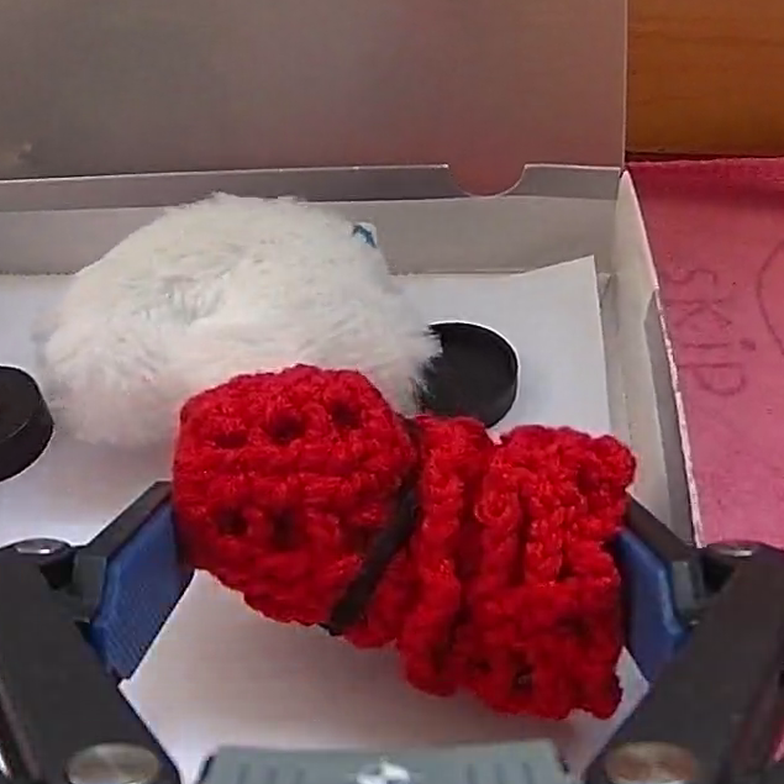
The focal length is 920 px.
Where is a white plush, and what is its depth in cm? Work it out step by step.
Position in the image: (221, 290)
Edges: (40, 338), (401, 293)
Size in the image = sqrt((401 - 40)^2 + (338 - 293)^2) = 364 px
Physical size: about 8.6 cm
Distance = focal length * physical size / size in the image = 920 * 8.6 / 364 = 21.7 cm
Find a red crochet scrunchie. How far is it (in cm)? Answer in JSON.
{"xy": [366, 524], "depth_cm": 12.2}
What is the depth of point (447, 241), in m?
0.249
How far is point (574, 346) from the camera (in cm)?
22.4
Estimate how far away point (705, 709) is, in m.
0.064
